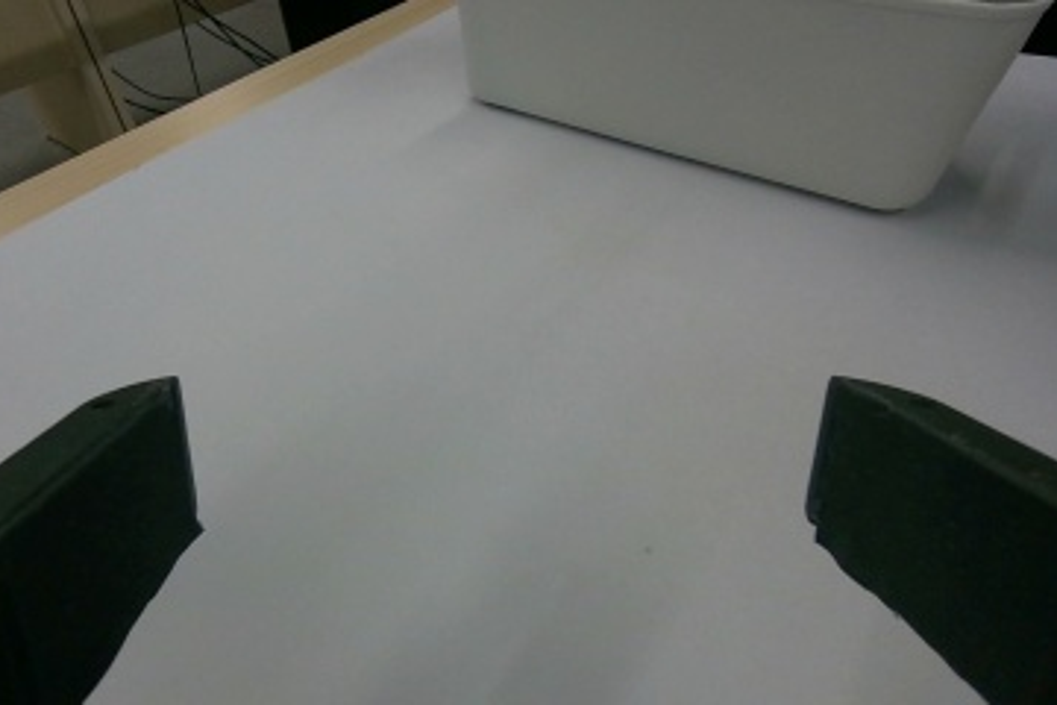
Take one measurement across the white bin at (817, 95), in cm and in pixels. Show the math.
Real span ≈ 24.0 cm
Edges: (497, 104), (982, 104)
Span in pixels = 982 − 497 = 485 px
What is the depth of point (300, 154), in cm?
38.9
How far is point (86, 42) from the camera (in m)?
1.465
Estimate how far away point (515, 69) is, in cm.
37.6
